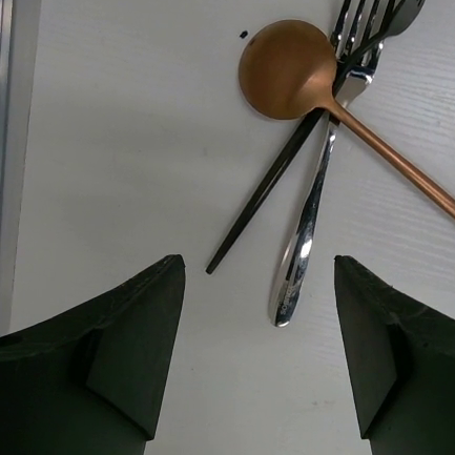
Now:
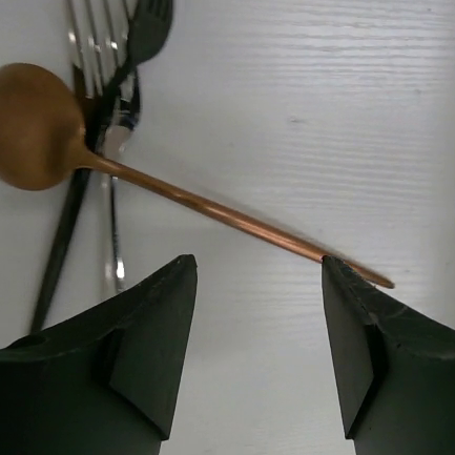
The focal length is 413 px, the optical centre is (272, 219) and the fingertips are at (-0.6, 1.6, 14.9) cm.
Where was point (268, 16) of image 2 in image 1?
out of view
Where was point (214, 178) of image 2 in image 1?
[417, 143]
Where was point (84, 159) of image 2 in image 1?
[324, 101]
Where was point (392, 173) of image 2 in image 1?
out of view
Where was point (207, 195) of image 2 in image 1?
[407, 156]
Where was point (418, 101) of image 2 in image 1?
out of view
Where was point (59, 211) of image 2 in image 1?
[284, 143]
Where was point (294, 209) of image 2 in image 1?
out of view
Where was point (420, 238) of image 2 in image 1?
out of view
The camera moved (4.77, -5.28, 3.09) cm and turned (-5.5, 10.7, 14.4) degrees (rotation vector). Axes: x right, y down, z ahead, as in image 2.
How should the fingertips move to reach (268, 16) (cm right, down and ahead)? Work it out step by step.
Same point in image 1: out of view, so can't triangulate
Depth by eye ≈ 17.4 cm
Right of the camera = (x - centre x) * depth / focal length = (268 - 272) * 17.4 / 413 = -0.2 cm
Down from the camera = (y - centre y) * depth / focal length = (16 - 219) * 17.4 / 413 = -8.6 cm
From the fingertips = (right, down, depth) - fingertips = (-0.2, -8.6, 17.4) - (-0.6, 1.6, 14.9) = (0.4, -10.2, 2.5) cm
Would the fingertips close on that exact spot? no
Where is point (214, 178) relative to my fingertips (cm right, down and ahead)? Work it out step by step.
Same point in image 1: (417, 143)
Lens distortion: small
Without the rotation = (417, 143) rotated by (5.5, -10.7, -14.4) degrees = (311, 82)
Parallax in x = 311 - 214 = 97 px
Pixels from centre = 311 - 272 = 39 px
Depth = (focal length * move right - pixels from centre * move ahead) / parallax = (413 * 4.77 - 39 * 3.09) / 97 = (1970.01 - 120.51) / 97 = 1849.5 / 97 = 19.1 cm
Right of the camera = (x - centre x) * depth / focal length = (214 - 272) * 19.1 / 413 = -2.7 cm
Down from the camera = (y - centre y) * depth / focal length = (178 - 219) * 19.1 / 413 = -1.9 cm
From the fingertips = (right, down, depth) - fingertips = (-2.7, -1.9, 19.1) - (-0.6, 1.6, 14.9) = (-2.1, -3.5, 4.2) cm
Would the fingertips close on that exact spot? no
